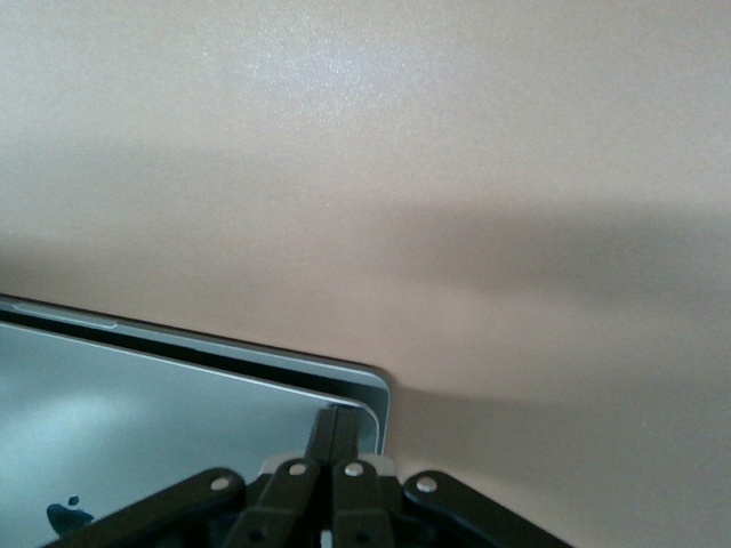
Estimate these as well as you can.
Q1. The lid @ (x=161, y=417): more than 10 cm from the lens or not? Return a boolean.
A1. True

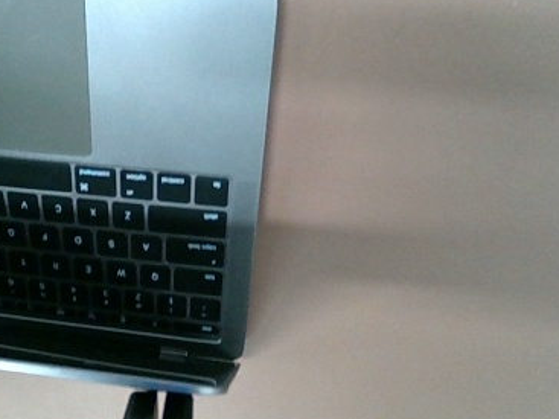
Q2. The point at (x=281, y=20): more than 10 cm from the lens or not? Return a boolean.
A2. True

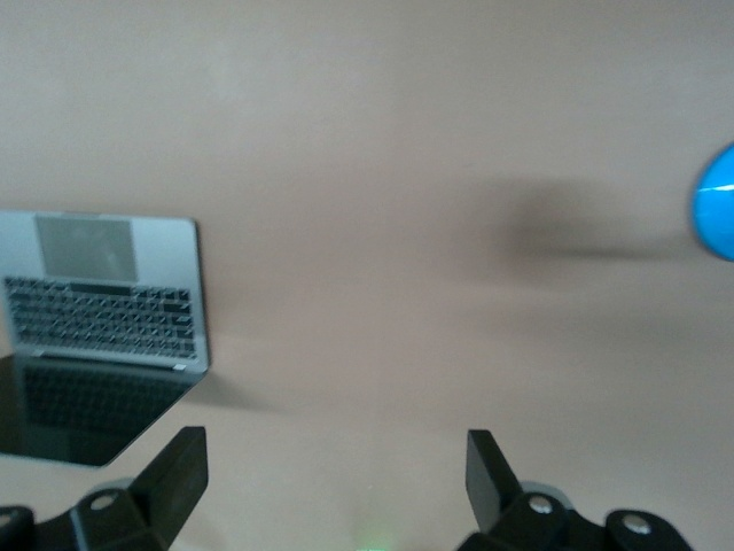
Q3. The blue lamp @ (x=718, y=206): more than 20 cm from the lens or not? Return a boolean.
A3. True

